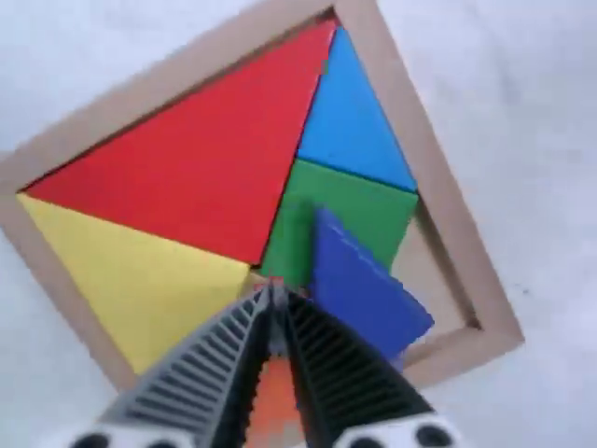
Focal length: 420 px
the light-blue triangle near (350,120) depth: 10.7 cm.
the tray near (436,187) range from camera: 11.2 cm.
the yellow triangle near (140,280) z distance from camera: 12.0 cm.
